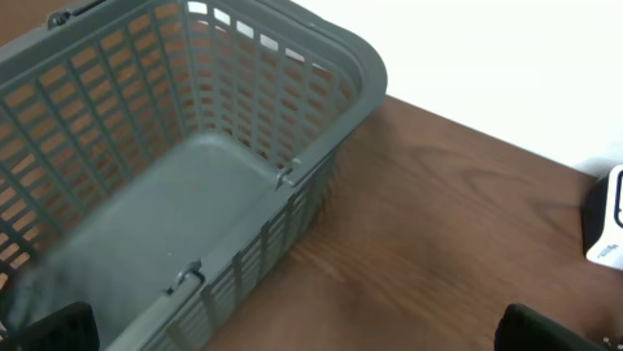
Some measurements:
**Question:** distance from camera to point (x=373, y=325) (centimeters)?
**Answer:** ~52.6 centimeters

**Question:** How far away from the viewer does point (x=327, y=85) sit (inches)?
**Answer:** ~17.1 inches

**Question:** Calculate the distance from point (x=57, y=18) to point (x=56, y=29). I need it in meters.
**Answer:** ~0.011 meters

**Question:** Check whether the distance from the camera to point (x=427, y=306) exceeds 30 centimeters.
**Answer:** yes

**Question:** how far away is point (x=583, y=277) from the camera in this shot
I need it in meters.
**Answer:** ~0.585 meters

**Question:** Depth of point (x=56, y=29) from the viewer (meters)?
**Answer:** ~0.382 meters

